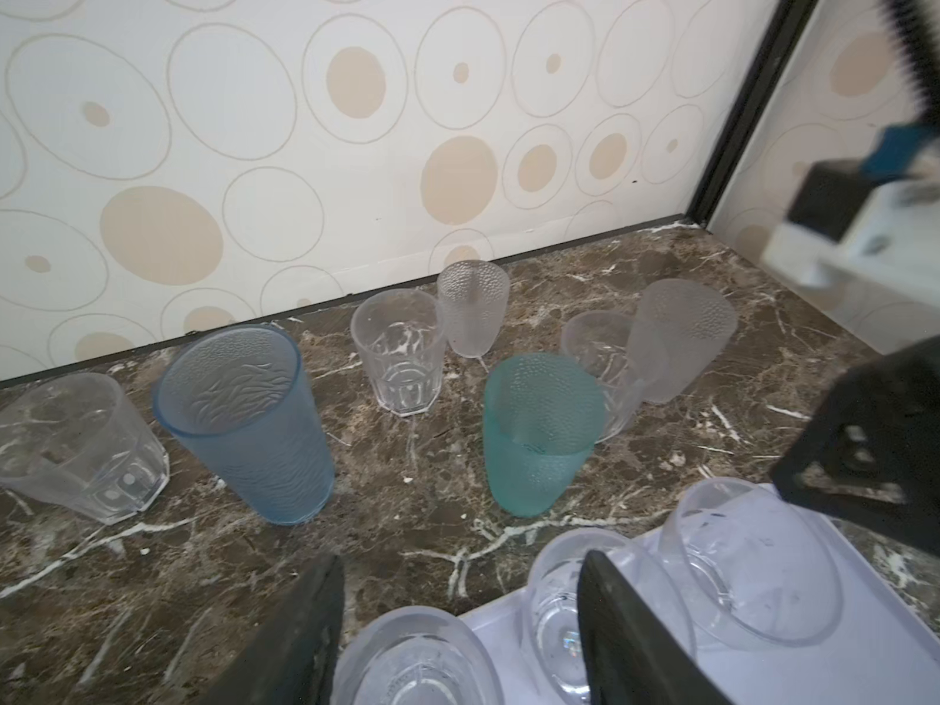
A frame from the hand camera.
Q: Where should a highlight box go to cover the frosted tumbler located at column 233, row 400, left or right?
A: Left.
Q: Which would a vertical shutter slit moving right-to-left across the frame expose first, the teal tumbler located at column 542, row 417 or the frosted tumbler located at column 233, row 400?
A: The teal tumbler.
